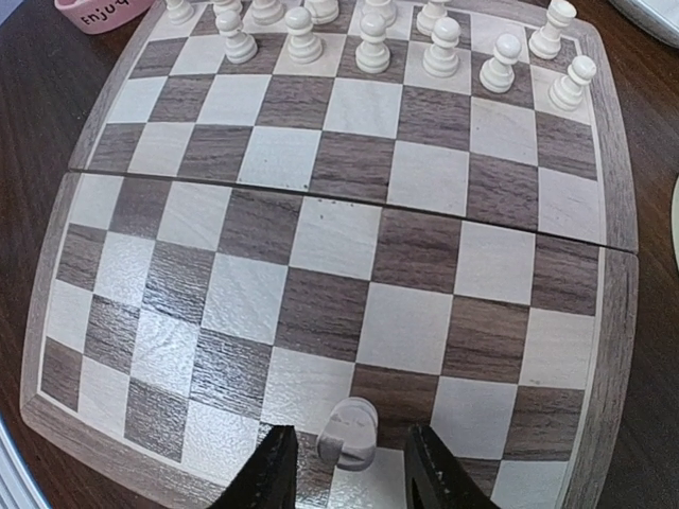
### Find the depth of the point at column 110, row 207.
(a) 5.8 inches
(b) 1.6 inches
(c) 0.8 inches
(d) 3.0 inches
a

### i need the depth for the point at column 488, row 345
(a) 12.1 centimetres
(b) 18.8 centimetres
a

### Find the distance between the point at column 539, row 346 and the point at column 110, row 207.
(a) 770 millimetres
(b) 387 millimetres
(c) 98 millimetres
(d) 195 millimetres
d

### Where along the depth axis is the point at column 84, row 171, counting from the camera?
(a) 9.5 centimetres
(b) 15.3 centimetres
b

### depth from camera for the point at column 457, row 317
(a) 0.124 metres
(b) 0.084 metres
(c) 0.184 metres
a

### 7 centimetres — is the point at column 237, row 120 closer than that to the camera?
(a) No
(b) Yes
a

